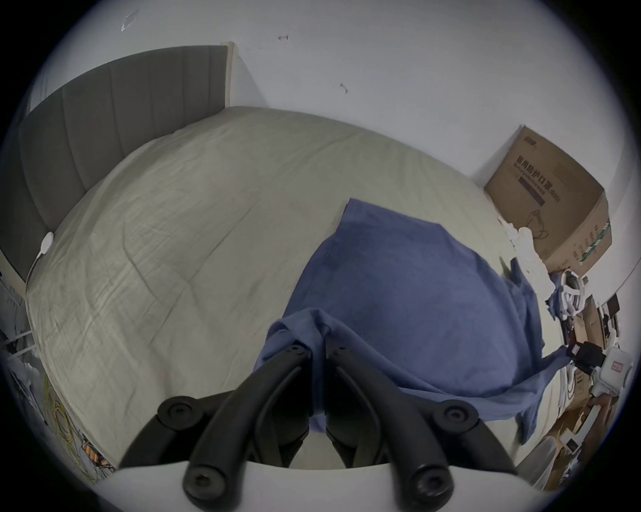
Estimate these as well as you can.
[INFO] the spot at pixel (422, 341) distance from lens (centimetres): 19.8
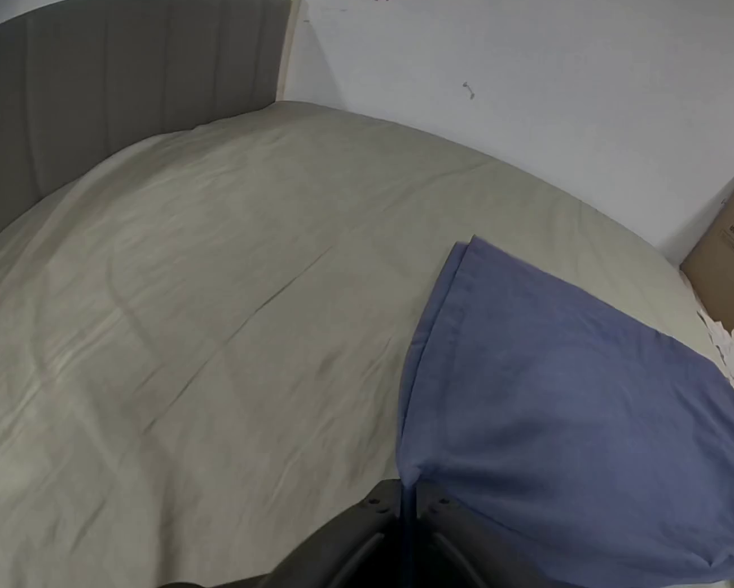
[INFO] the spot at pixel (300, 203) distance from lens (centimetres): 39.7
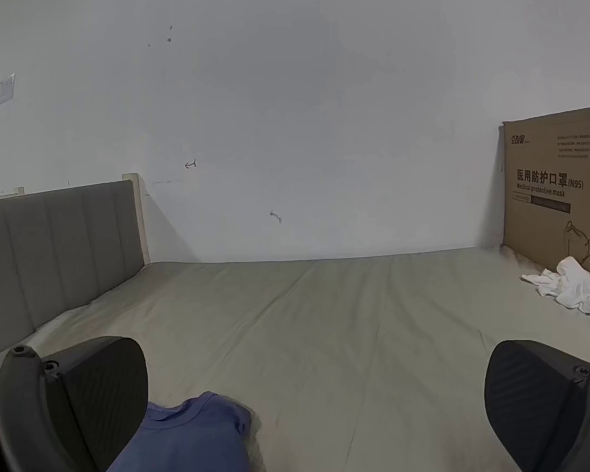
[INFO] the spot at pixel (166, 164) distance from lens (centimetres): 117.1
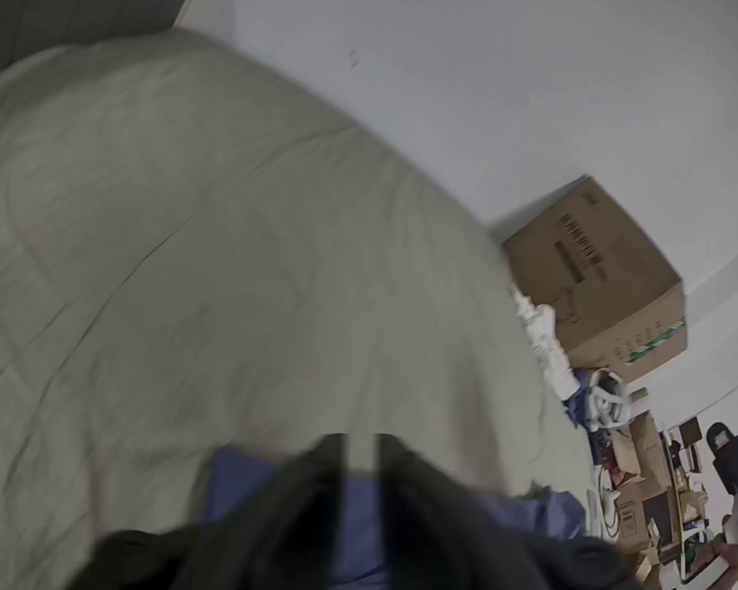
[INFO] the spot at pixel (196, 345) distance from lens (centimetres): 22.5
